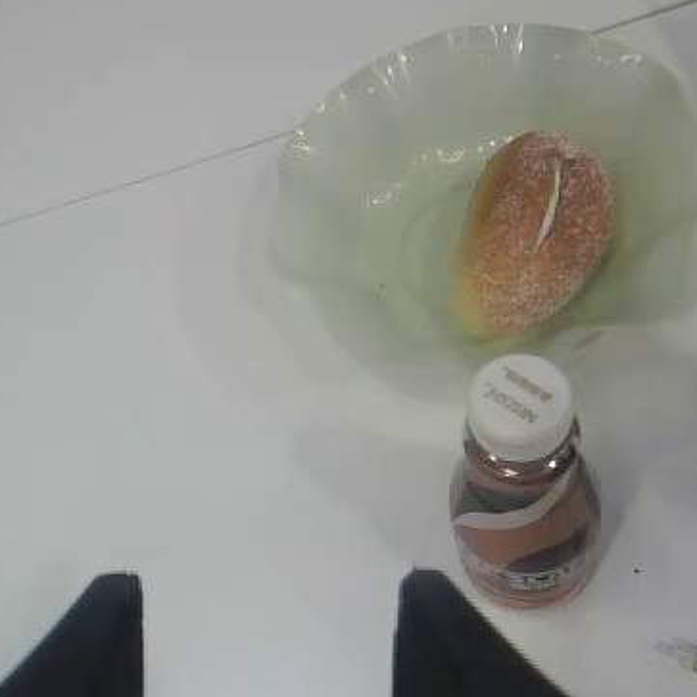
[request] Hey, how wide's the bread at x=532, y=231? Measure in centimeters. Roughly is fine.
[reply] Approx. 6 centimeters.
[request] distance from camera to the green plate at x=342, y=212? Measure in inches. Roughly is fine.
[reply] Approx. 21 inches.
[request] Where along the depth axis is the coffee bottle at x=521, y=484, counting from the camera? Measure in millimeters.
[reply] Approx. 313 millimeters.
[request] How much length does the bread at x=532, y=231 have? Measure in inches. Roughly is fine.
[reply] Approx. 4 inches.
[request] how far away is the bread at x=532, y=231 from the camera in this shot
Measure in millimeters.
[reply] Approx. 440 millimeters.
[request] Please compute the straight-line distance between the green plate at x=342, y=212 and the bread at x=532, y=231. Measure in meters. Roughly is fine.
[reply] Approx. 0.12 meters.
